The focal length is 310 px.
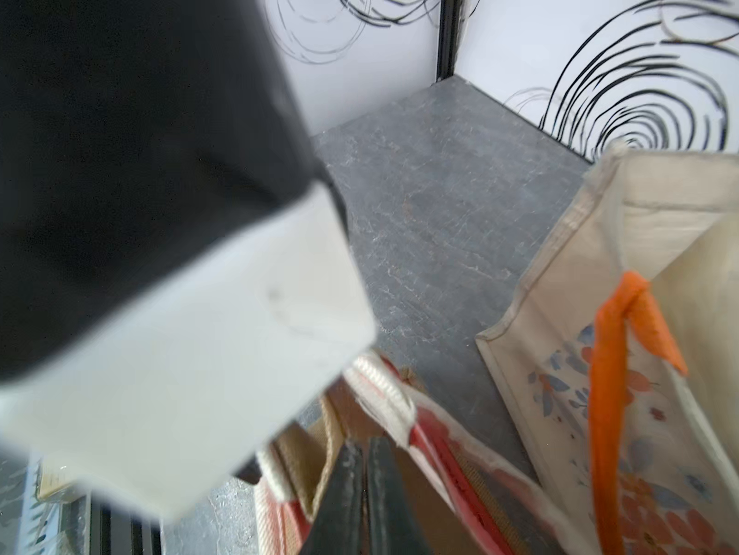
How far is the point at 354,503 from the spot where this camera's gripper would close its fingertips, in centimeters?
2.8

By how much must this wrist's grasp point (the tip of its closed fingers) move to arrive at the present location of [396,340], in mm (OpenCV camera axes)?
(33, 21, 283)

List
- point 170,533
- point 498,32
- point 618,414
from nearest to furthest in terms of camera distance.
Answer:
point 618,414 < point 170,533 < point 498,32

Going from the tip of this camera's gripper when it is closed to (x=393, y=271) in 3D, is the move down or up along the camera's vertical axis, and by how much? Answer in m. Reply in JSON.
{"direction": "up", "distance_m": 0.058}

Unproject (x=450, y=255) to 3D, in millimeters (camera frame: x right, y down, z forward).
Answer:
(113, -29, 436)

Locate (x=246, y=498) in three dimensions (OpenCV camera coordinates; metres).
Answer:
(-0.123, 0.205, 0.307)

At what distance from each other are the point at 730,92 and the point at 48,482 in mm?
826

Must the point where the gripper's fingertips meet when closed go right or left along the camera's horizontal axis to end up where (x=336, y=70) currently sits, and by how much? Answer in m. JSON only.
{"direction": "left", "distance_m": 0.067}

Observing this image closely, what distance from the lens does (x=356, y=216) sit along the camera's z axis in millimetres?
495

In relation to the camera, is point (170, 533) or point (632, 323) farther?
point (170, 533)

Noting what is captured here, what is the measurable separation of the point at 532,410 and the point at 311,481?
27.3cm

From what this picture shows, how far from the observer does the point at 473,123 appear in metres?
0.59

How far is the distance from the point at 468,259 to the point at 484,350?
12.5 cm

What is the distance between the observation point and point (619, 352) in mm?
146

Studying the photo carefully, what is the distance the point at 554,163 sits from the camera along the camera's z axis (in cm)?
51.2

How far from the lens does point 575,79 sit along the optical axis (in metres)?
0.52

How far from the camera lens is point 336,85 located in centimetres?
65.4

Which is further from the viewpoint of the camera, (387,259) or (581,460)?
(387,259)

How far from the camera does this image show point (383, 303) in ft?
1.34

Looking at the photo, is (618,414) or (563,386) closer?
(618,414)

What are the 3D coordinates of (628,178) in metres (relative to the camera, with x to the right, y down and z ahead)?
(0.129, -0.046, 0.156)

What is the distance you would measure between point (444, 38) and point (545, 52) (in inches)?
9.36

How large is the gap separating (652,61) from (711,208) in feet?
1.33

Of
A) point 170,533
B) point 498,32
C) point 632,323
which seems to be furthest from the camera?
point 498,32

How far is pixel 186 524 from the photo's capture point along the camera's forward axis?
0.985 ft

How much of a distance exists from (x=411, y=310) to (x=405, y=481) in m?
0.33

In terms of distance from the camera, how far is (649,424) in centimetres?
20.4
